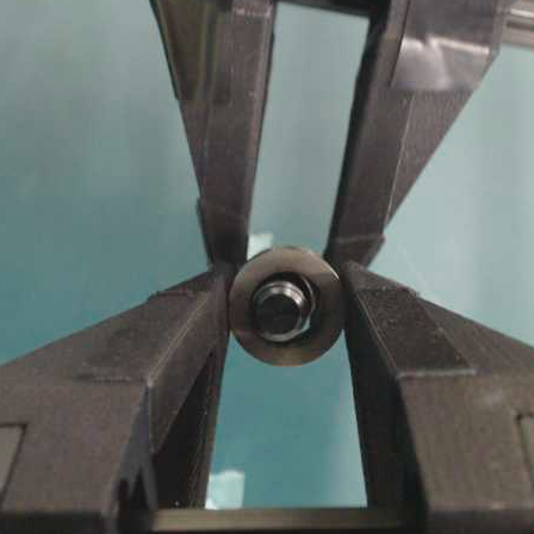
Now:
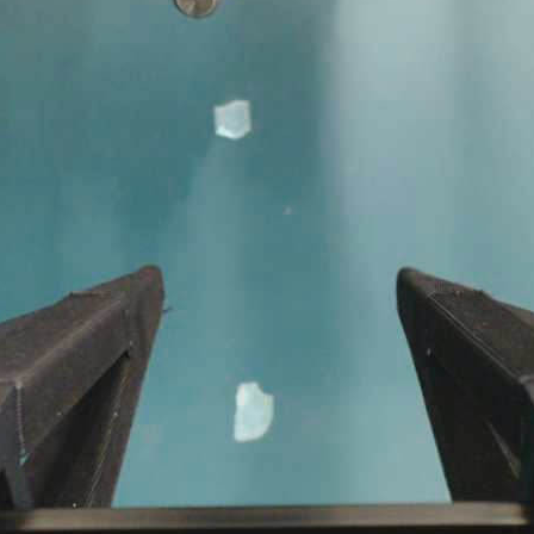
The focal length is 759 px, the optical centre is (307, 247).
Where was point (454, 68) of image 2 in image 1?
hidden
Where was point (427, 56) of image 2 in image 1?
hidden
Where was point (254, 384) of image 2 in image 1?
out of view
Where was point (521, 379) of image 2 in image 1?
on the gripper
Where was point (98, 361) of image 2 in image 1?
on the gripper
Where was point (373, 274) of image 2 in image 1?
out of view
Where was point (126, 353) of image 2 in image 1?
on the gripper
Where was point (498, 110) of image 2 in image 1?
hidden
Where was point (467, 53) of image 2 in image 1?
hidden
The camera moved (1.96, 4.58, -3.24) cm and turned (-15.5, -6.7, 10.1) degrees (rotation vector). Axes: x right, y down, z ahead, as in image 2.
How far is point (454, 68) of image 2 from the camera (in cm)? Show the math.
Match in image 1: hidden, so can't triangulate
Depth by eye ≈ 22.7 cm
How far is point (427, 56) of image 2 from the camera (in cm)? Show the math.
Match in image 1: hidden, so can't triangulate
Depth by eye ≈ 22.7 cm
